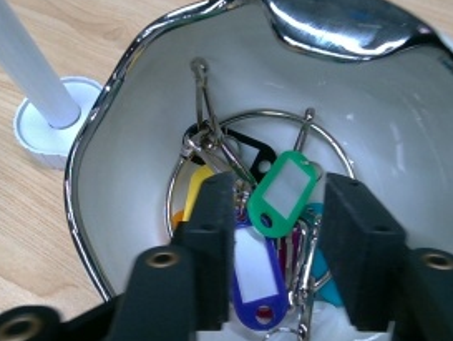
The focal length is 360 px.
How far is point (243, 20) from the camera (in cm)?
11.9
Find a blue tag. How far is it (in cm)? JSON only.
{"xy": [256, 273], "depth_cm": 14.0}
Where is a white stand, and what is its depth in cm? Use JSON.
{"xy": [10, 45], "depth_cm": 16.1}
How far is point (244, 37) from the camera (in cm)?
12.9
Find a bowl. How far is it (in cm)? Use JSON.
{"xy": [443, 158], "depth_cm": 10.0}
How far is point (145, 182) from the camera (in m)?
0.148
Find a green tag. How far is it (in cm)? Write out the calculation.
Position in the image: (281, 193)
Edge pixels: (261, 180), (304, 208)
Size in the image = sqrt((304 - 261)^2 + (208 - 180)^2) = 51 px
Actual size ≈ 2.2 cm
Distance from the camera = focal length * actual size / size in the image = 360 * 2.2 / 51 = 15.5 cm
